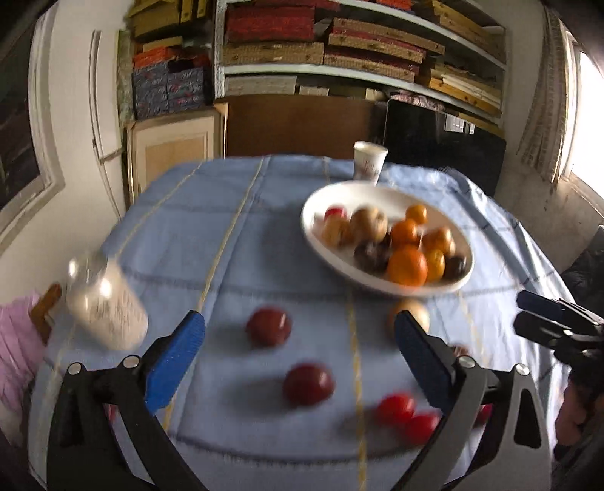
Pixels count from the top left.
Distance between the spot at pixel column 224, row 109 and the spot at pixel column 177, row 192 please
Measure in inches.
35.1 in
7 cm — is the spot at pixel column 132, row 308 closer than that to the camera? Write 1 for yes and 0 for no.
0
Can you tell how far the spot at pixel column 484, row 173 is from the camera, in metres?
1.129 m
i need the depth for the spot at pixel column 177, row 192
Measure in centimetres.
41.1 cm
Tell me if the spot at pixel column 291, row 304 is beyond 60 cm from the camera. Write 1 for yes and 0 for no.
0
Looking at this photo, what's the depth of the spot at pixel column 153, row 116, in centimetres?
104.1 cm
